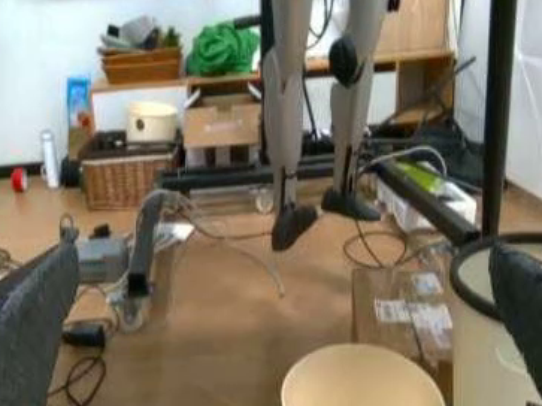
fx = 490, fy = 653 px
Prompt: What depth would a depth sensor at the camera report for pixel column 21, row 78, in m?
Response: 2.52

Prompt: From where this photo was taken, how far away is pixel column 299, row 26, in m?
Response: 1.15

Prompt: Find the distance between pixel column 214, row 282 and the camera. (Unit: m)
Response: 1.56

Prompt: Is pixel column 170, row 191 nearer to the camera than pixel column 132, row 353, or the other way round?
Response: pixel column 132, row 353

Prompt: Tell me the distance from the viewpoint to pixel column 160, row 106. (Unit: m)
Response: 2.23

Prompt: Depth estimate for pixel column 254, row 132, please. (Unit: m)
Response: 2.10

Prompt: how far apart pixel column 160, row 106 and pixel column 132, row 353
(Unit: m)
Response: 1.17

Prompt: Next, the distance between pixel column 21, row 78 and pixel column 170, row 191. (Unit: m)
Response: 1.18

